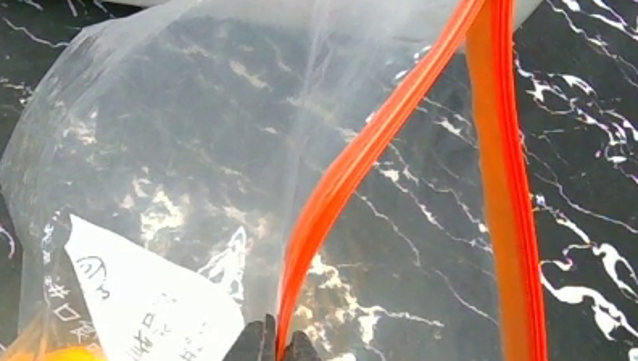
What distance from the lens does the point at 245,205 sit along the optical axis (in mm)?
414

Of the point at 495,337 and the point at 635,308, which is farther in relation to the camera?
the point at 635,308

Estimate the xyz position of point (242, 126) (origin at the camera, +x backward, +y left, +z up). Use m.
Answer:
(-0.419, 0.046, 0.031)

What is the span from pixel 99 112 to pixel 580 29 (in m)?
0.398

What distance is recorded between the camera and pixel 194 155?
0.407m

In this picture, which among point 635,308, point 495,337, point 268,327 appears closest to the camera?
point 268,327

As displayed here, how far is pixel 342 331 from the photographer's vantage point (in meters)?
0.395

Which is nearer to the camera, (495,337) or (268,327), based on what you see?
(268,327)

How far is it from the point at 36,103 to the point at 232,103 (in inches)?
4.61

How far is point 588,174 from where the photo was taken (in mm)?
509

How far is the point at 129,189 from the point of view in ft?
1.275

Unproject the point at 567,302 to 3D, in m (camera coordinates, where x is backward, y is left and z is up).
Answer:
(-0.447, -0.159, -0.078)

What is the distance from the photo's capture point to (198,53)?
0.422 meters

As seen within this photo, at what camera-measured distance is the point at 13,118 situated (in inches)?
16.23

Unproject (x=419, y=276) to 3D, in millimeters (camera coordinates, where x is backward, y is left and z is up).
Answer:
(-428, -62, -59)

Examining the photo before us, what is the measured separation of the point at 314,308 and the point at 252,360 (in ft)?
0.921

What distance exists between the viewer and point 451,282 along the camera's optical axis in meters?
0.431

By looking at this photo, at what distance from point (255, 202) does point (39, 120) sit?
0.134 meters

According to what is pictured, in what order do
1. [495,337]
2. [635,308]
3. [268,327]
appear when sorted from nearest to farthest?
[268,327] → [495,337] → [635,308]

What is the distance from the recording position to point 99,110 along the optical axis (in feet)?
1.322

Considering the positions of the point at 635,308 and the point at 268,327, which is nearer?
the point at 268,327

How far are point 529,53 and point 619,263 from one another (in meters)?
0.180

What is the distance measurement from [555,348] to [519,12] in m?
0.221
